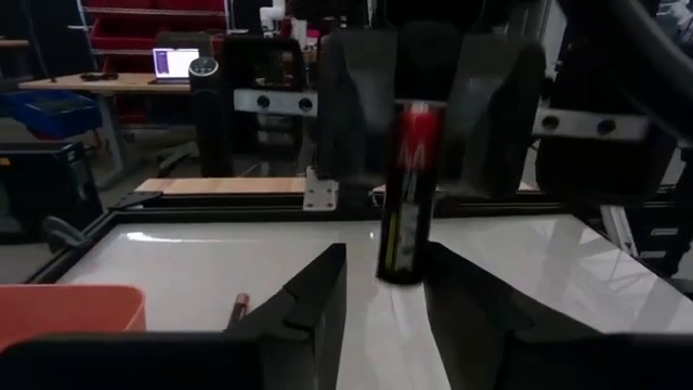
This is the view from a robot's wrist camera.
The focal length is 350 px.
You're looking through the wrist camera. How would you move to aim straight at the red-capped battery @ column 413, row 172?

Right: 0.5 cm / up: 3.3 cm

